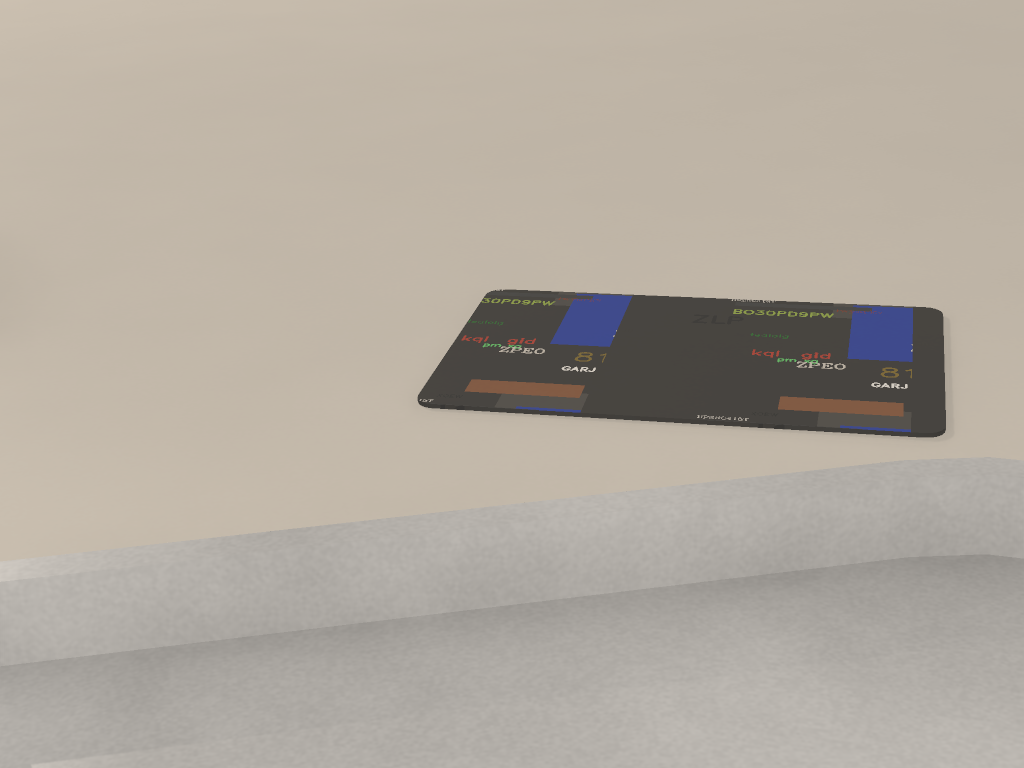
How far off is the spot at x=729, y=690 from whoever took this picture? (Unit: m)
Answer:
0.189 metres
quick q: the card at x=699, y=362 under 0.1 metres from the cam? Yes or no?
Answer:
no
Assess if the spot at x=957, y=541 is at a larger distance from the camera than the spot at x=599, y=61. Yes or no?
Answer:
no
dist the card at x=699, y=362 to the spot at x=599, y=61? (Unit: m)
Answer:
0.236 metres
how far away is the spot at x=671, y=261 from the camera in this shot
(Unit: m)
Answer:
0.332 metres
